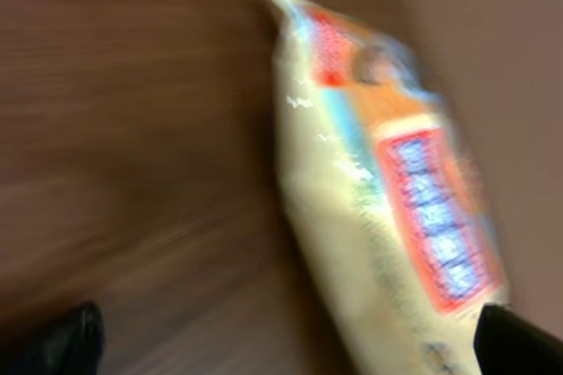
Depth-wise, along the approach, the packet lies in front of the fingers by 62 mm.
